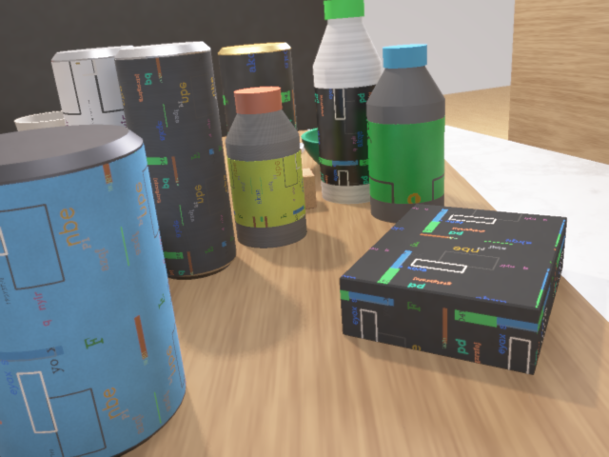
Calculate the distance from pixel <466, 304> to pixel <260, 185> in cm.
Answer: 17.3
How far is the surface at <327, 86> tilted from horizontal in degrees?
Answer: 89
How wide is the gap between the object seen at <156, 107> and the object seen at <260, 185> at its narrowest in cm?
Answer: 1.2
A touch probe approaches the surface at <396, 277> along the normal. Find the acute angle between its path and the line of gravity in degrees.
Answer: 0
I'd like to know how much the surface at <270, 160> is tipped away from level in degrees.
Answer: 89
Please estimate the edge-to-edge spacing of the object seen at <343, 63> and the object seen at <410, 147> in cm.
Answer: 1.1
